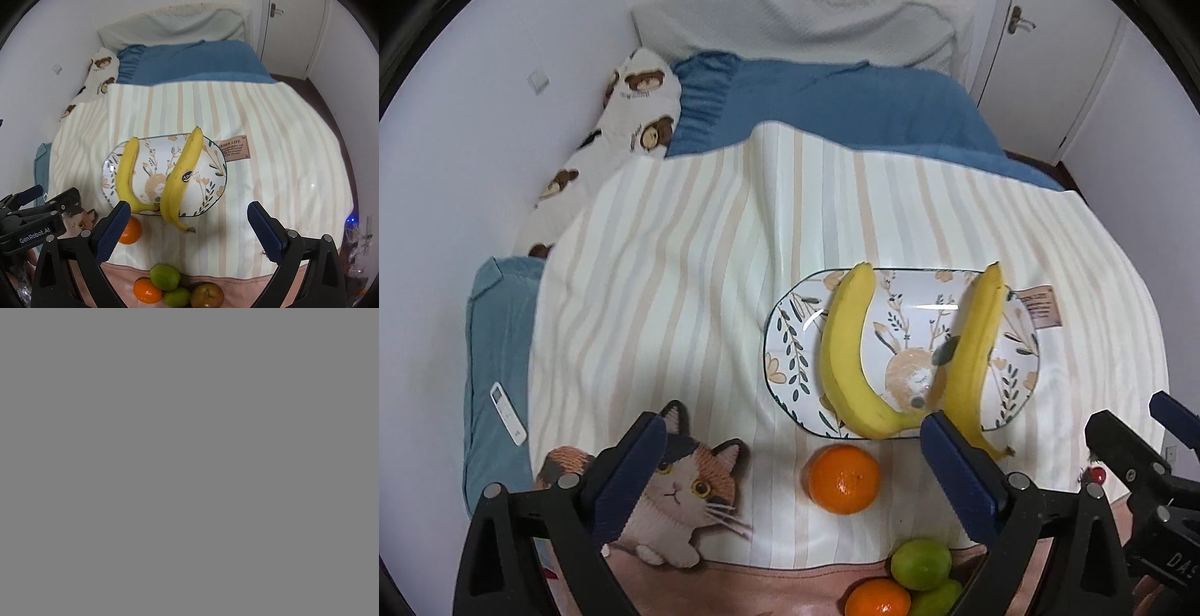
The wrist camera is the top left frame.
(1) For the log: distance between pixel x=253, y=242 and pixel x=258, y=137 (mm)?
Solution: 199
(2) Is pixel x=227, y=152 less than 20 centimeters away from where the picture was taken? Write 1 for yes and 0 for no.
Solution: 0
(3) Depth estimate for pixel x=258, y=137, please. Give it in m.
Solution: 0.27
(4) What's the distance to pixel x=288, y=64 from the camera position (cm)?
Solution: 132
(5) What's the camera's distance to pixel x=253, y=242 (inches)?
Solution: 8
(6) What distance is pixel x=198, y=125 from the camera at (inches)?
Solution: 12
